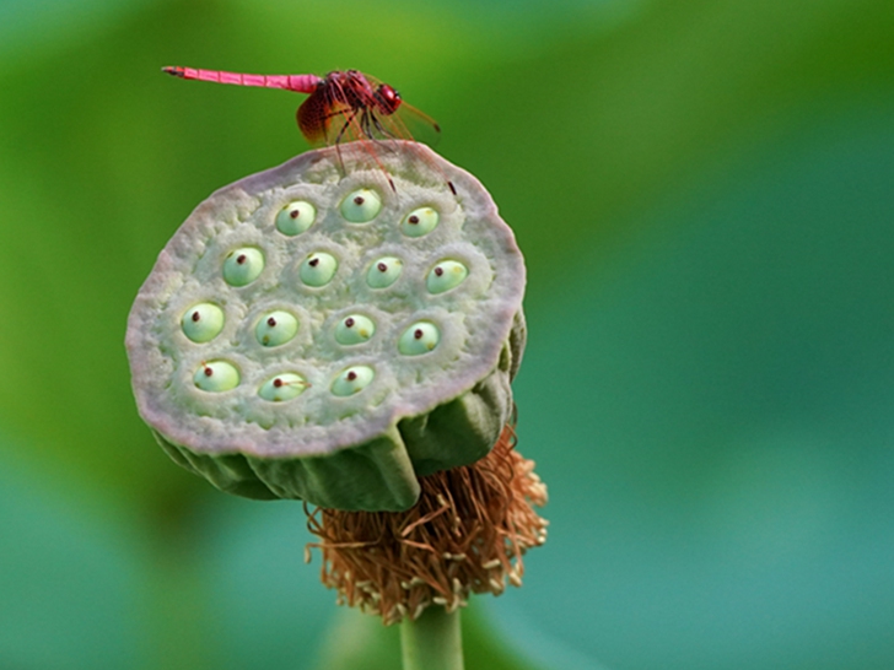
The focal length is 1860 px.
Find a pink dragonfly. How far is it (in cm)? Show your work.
Pixel: (342, 108)
Edges: (165, 66), (440, 135)
Apparent size = sqrt((440 - 165)^2 + (135 - 66)^2) = 284 px
Real size ≈ 4.6 cm
Distance = focal length * real size / apparent size = 1860 * 4.6 / 284 = 30.1 cm
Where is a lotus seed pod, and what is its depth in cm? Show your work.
Pixel: (333, 330)
Edges: (141, 408), (521, 257)
Apparent size = sqrt((521 - 141)^2 + (408 - 257)^2) = 409 px
Real size ≈ 6.1 cm
Distance = focal length * real size / apparent size = 1860 * 6.1 / 409 = 27.7 cm
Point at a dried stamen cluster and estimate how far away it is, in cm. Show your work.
Pixel: (437, 540)
Edges: (324, 582), (545, 496)
Apparent size = sqrt((545 - 324)^2 + (582 - 496)^2) = 237 px
Real size ≈ 3.9 cm
Distance = focal length * real size / apparent size = 1860 * 3.9 / 237 = 30.6 cm
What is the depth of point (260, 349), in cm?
28.0
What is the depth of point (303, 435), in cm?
26.3
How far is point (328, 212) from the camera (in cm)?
29.2
